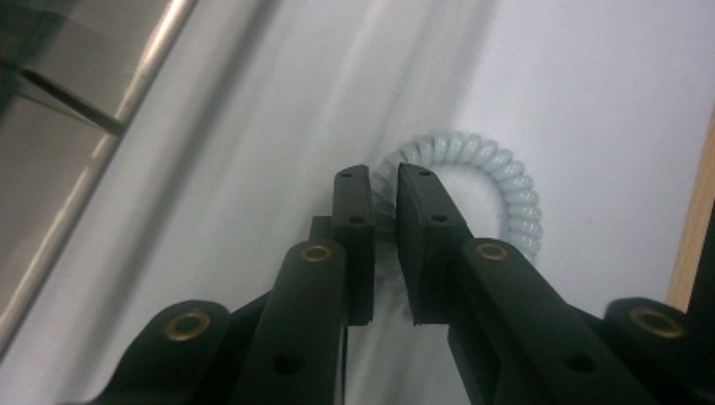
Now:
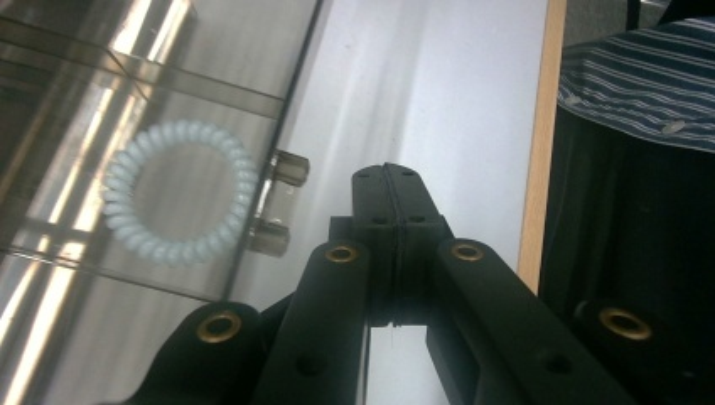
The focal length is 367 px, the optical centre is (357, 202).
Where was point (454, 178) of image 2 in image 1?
[591, 48]
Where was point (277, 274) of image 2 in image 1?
[272, 161]
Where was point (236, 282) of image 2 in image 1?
[206, 166]
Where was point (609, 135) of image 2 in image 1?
out of view
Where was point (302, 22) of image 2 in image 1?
out of view
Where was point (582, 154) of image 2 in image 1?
out of view
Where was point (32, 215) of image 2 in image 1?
out of view
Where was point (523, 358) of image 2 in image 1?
on the gripper
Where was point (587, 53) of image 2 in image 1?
out of view
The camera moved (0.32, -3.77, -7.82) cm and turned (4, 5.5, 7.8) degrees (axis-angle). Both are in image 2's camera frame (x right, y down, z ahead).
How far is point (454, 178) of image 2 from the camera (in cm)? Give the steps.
Same point in image 1: (591, 48)
Lens distortion: small
Corrected for the turn = (591, 48) rotated by (-4, -5.5, -7.8) degrees = (520, 59)
Shift in y = 59 − 178 = -119 px
Pixels from centre = 59 − 202 = -143 px
Depth = (focal length × move down − pixels from centre × move ahead) / shift = (367 × (-3.77) − (-143) × (-7.82)) / (-119) = (-1383.59 − 1118.26) / (-119) = -2501.85 / (-119) = 21.0 cm
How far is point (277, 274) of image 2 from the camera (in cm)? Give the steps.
Same point in image 1: (272, 161)
Lens distortion: small
Corrected for the turn = (272, 161) rotated by (-4, -5.5, -7.8) degrees = (231, 201)
Shift in y = 201 − 274 = -73 px
Pixels from centre = 201 − 202 = -1 px
Depth = (focal length × move down − pixels from centre × move ahead) / shift = (367 × (-3.77) − (-1) × (-7.82)) / (-73) = (-1383.59 − 7.82) / (-73) = -1391.41 / (-73) = 19.1 cm
